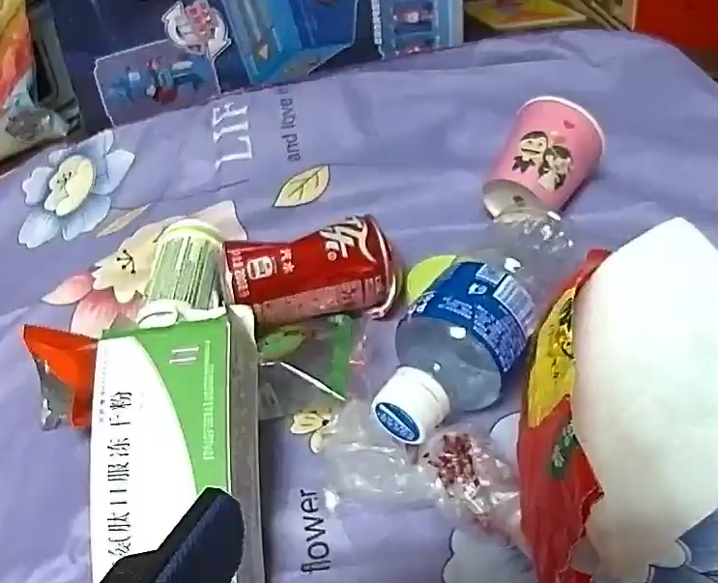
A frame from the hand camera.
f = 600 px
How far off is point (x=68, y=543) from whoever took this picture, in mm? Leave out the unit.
273

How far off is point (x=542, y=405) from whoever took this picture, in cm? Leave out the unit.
19.9

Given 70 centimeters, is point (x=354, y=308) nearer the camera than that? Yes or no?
Yes

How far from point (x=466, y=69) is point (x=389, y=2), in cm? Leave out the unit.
10.3

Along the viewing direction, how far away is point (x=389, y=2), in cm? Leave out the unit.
53.9

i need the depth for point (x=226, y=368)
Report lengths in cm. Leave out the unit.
26.2

